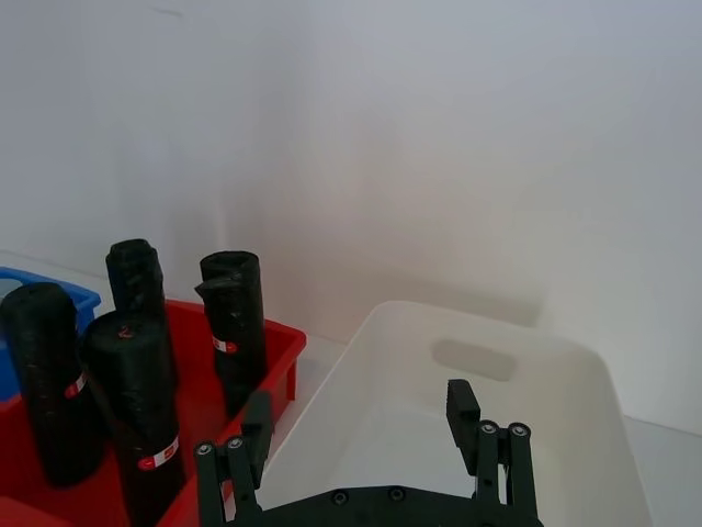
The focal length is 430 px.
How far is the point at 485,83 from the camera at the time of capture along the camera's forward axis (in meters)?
0.374

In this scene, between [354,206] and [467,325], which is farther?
[354,206]

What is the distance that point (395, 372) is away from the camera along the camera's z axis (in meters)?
0.426

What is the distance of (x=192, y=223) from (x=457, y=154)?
0.334m

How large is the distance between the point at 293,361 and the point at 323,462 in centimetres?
10.2

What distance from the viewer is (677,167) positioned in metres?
0.349

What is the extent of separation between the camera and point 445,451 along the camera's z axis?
0.387 meters

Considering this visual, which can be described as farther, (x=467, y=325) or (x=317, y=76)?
(x=317, y=76)

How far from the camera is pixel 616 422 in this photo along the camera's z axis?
28.8cm

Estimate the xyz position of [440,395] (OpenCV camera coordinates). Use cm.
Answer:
(8.9, 12.8, 42.0)

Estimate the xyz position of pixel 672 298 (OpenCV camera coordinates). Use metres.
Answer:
(0.294, 0.031, 0.388)

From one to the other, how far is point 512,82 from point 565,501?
344 mm

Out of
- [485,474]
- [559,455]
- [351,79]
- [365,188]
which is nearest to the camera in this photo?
[485,474]

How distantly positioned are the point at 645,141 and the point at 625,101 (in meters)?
0.037

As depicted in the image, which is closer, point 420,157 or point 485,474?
point 485,474

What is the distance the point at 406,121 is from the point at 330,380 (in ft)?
0.821

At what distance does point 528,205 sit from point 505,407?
0.620ft

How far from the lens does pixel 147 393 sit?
0.258 metres

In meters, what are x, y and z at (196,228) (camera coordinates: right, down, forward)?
(-0.192, -0.044, 0.543)

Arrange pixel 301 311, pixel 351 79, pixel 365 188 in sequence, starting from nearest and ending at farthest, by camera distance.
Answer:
1. pixel 351 79
2. pixel 365 188
3. pixel 301 311

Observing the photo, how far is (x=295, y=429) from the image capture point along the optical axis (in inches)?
10.14

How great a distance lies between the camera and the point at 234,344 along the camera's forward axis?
14.39 inches

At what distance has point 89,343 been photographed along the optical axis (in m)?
0.249
